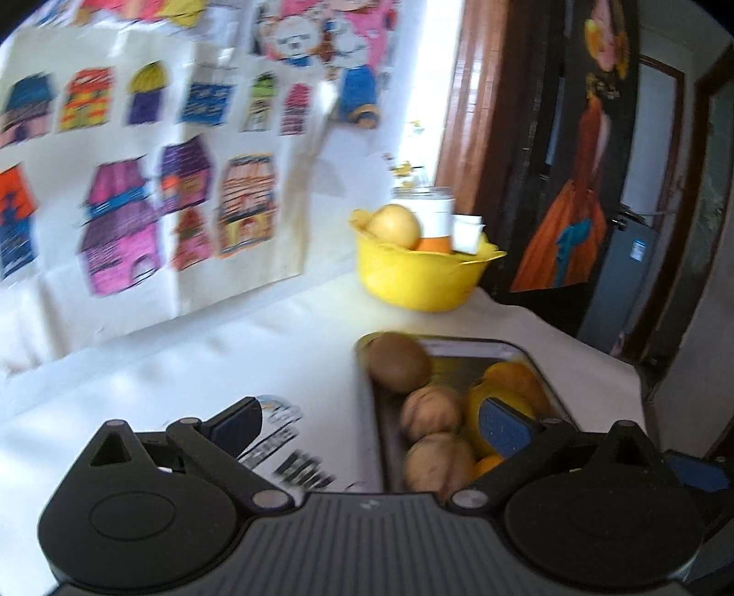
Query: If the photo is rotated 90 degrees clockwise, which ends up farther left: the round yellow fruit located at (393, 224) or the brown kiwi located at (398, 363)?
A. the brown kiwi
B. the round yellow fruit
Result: A.
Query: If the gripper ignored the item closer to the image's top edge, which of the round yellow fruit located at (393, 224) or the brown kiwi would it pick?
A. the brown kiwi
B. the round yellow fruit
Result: A.
